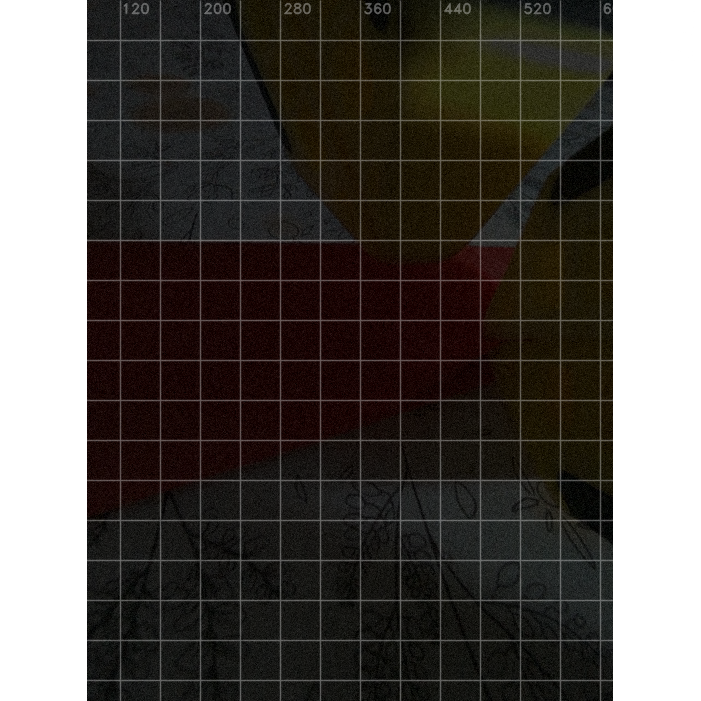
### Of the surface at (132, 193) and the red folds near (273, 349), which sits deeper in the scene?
The surface at (132, 193), by depth.

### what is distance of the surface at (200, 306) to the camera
The camera is 9.2 cm from the surface at (200, 306).

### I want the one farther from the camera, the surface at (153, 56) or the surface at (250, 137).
The surface at (153, 56) is more distant.

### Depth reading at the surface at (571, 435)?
That's 6.1 cm.

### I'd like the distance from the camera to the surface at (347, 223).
Estimated at 8.3 cm.

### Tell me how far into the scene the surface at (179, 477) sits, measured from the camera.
The depth is 6.9 cm.

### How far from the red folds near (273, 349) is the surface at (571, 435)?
Close to 5.5 cm.

